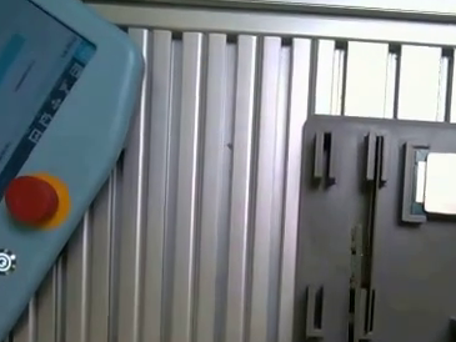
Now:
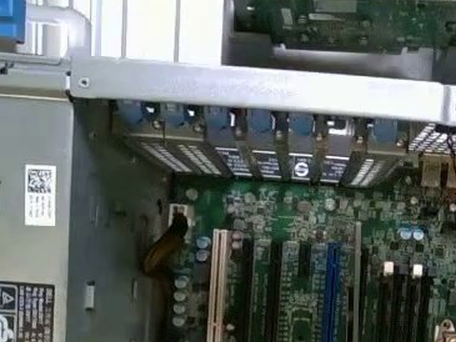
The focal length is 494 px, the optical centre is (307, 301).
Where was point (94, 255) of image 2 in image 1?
out of view
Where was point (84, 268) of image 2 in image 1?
out of view
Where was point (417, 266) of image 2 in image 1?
out of view
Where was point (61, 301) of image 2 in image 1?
out of view
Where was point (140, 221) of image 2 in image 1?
out of view
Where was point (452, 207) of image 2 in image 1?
out of view
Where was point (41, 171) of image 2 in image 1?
out of view
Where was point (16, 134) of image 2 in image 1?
out of view
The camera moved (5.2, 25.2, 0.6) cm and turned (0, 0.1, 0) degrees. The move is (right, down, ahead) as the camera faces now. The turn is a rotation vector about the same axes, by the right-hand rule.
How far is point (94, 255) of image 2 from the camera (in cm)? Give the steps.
Match in image 1: out of view, so can't triangulate
Estimated depth ≈ 24.4 cm
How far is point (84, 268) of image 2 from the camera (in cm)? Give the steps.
Match in image 1: out of view, so can't triangulate
Estimated depth ≈ 23.4 cm
